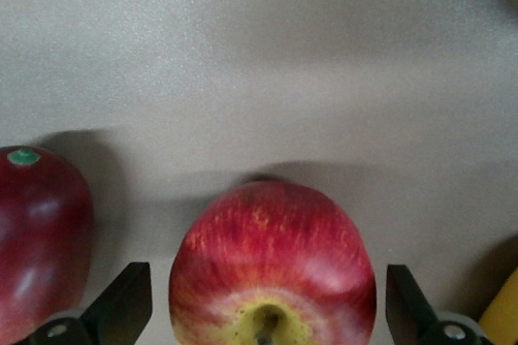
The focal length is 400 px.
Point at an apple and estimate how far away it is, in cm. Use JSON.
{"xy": [272, 298], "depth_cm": 11.9}
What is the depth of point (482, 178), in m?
0.178
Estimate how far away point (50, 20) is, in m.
0.164
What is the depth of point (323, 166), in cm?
17.7
